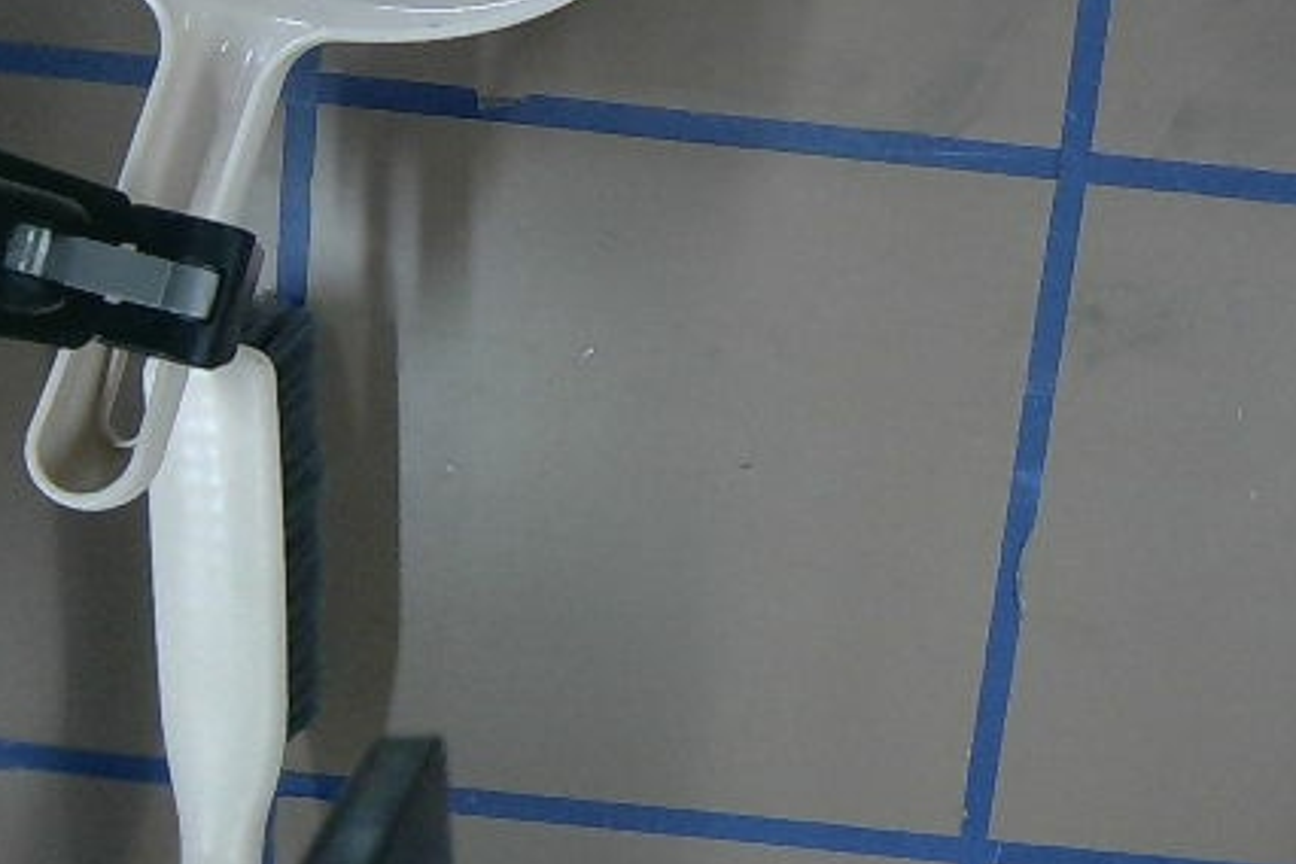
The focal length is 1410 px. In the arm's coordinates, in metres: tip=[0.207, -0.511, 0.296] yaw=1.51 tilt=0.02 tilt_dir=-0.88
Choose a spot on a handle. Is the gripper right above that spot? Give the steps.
Handle: pixel (220, 485)
Going straight down, the gripper lands at: (821, 339)
Error right in the image ≈ -0.175 m
Error up in the image ≈ -0.031 m
Image right, in the arm's axes = (cos(yaw), sin(yaw)) = (cos(1.51), sin(1.51)) = (0.061, 0.998)
Image up, in the arm's axes = (-sin(yaw), cos(yaw)) = (-0.998, 0.061)
Move = error right · image right + error up · image up = -0.175 · (0.061, 0.998) + (-0.031) · (-0.998, 0.061) = (0.020, -0.177) m
Target = tip + move = (0.207, -0.511) + (0.020, -0.177) = (0.227, -0.688) m
Distance to move = √(0.020² + (-0.177)²) = 0.178 m
Lined up (within 0.02 m)? 0.178 ≥ 0.02, so no
